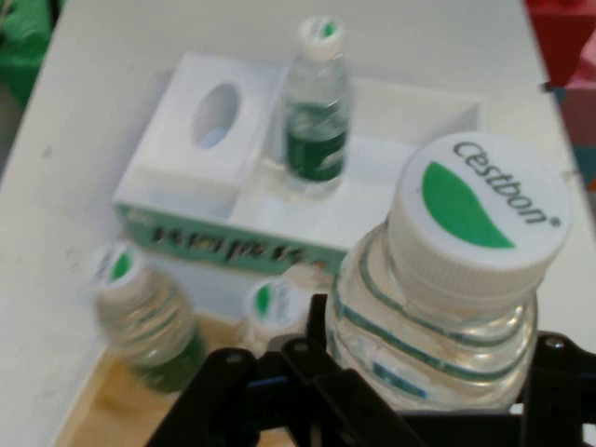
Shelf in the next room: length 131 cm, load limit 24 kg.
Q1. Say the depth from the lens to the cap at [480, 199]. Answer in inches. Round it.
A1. 5 in

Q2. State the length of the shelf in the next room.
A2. 131 cm

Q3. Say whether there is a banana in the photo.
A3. No, there is no banana in the photo.

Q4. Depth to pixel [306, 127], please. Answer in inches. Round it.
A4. 19 in

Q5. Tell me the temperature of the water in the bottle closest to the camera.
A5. I can't tell the water's temperature from a photo.

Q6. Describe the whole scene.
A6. A black gripper is at a clear bottle with a white cap in the foreground, above a pale surface. Behind it, another bottle stands in a white organizer with an oval opening on one side, and two more bottles are near a light brown wooden-looking surface. Some green and red objects show at the edges of the view.

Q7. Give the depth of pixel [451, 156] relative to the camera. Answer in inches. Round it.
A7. 5 in

